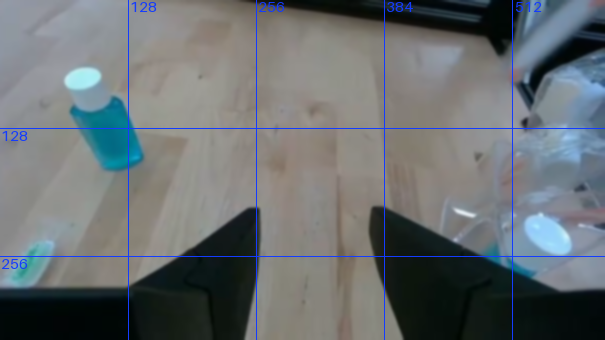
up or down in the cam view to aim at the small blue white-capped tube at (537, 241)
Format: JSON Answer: {"value": "down"}
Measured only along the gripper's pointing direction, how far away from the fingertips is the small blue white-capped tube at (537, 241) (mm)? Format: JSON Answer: {"value_mm": 42}
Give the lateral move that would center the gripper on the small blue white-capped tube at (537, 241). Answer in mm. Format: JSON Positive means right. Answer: {"right_mm": 116}
